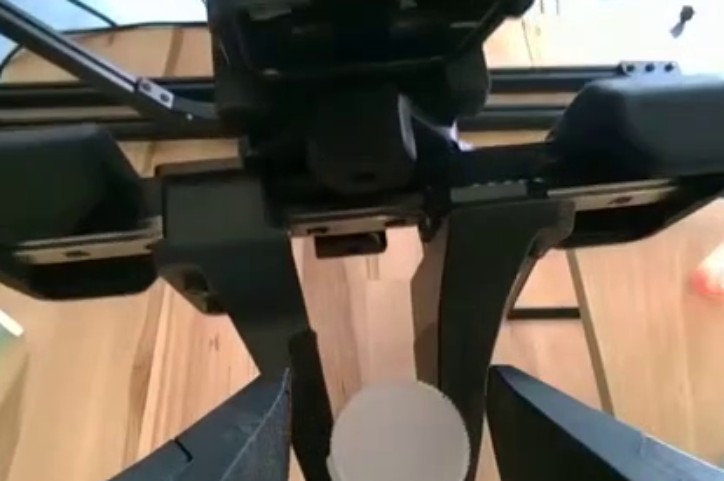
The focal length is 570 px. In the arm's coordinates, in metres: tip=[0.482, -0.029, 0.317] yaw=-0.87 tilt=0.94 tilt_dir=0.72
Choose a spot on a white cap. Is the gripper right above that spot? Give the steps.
White cap: at (395, 448)
Going straight down, the gripper lands at: (398, 386)
Gap right in the image ~ -0.002 m
Gap up in the image ~ -0.012 m
Image right, in the arm's axes = (cos(yaw), sin(yaw)) = (cos(-0.87), sin(-0.87)) = (0.645, -0.764)
Image up, in the arm's axes = (-sin(yaw), cos(yaw)) = (0.764, 0.645)
Move = gap right * image right + gap up * image up = -0.002 * (0.645, -0.764) + (-0.012) * (0.764, 0.645) = (-0.010, -0.006) m
Goal = tip + move = (0.482, -0.029) + (-0.010, -0.006) = (0.472, -0.035) m
Length of the move = sqrt((-0.010)**2 + (-0.006)**2) = 0.012 m
Lined up (within 0.02 m)? 0.012 < 0.02, so yes
